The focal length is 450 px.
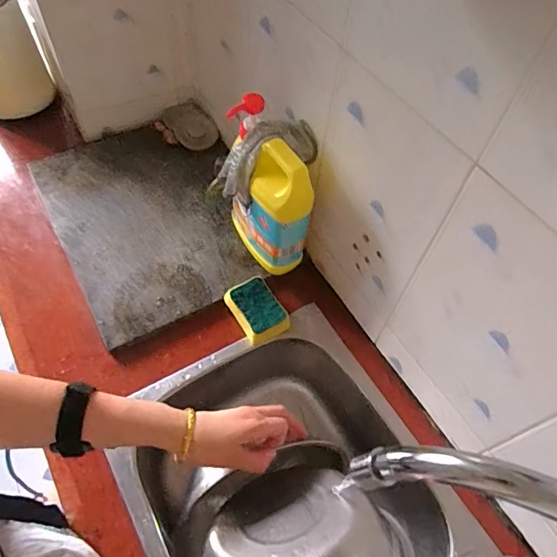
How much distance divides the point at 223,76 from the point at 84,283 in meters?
0.51

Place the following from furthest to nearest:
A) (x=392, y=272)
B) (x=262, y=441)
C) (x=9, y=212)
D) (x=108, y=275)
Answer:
(x=9, y=212)
(x=108, y=275)
(x=392, y=272)
(x=262, y=441)

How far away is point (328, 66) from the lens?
1.742ft

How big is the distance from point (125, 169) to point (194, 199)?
0.506 ft

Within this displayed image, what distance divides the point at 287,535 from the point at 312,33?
0.54m

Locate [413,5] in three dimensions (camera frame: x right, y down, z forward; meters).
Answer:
(0.110, -0.223, 0.368)

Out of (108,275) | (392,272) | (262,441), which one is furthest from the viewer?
(108,275)

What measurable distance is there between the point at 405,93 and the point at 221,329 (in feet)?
1.35

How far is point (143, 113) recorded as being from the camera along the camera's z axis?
0.93 m

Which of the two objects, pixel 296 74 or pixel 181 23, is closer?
pixel 296 74

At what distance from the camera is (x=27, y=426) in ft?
1.29

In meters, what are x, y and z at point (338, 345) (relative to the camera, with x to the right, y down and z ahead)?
(0.095, 0.105, 0.703)

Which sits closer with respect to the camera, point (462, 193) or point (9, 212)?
point (462, 193)

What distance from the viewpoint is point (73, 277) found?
0.70m

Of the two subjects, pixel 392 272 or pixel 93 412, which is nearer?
pixel 93 412

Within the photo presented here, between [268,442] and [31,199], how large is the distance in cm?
61.1

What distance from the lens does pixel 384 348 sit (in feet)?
2.18

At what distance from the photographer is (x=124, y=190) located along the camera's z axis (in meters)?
0.82

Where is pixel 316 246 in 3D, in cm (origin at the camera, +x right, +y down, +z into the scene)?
(5.9, -5.0, 69.7)

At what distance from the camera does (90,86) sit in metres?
0.86

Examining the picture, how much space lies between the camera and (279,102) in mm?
650

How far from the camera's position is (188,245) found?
0.75 metres

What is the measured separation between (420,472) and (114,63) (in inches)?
33.42
